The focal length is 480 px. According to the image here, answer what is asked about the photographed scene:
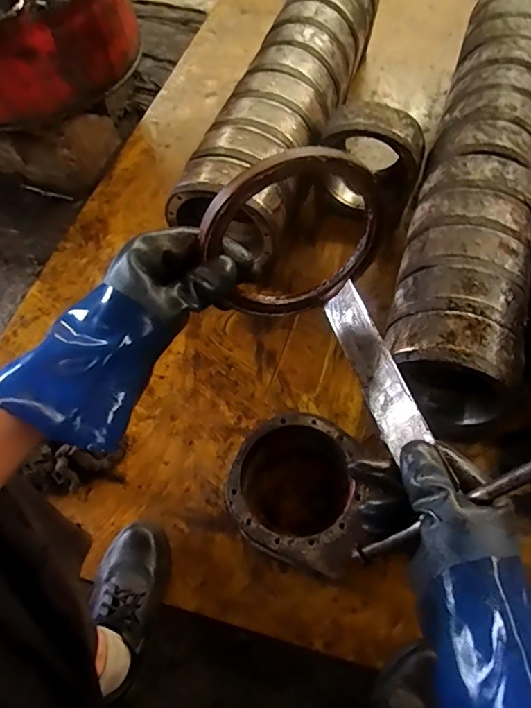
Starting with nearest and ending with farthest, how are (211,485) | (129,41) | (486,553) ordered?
(486,553), (211,485), (129,41)

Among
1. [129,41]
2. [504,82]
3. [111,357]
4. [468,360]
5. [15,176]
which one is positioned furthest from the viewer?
[15,176]

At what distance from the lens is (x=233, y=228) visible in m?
1.05

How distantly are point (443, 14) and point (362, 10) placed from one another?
0.47 m

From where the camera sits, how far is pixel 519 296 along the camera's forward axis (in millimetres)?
755

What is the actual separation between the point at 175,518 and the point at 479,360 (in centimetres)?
55.5

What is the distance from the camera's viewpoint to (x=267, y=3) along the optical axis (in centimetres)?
158.6

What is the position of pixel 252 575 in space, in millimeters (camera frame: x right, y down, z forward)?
(-21, 365, 764)

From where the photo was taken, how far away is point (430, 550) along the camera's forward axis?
28.7 centimetres

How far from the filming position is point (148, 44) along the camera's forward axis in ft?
4.87

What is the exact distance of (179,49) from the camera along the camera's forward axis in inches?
59.79

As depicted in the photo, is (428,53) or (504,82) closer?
(504,82)

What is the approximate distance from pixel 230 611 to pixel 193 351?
0.48 m

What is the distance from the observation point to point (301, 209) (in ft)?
3.81

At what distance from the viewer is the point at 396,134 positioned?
93.1cm

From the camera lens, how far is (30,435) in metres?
0.35

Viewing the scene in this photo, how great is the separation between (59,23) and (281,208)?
51.5 cm

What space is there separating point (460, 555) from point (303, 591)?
0.54 m

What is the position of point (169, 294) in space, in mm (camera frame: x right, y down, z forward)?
(-73, -44, 370)

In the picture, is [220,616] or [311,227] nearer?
[220,616]

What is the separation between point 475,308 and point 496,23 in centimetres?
77.8

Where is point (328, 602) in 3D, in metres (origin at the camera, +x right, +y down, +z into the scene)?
(0.103, 0.405, 0.745)

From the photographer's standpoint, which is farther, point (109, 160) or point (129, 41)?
point (109, 160)
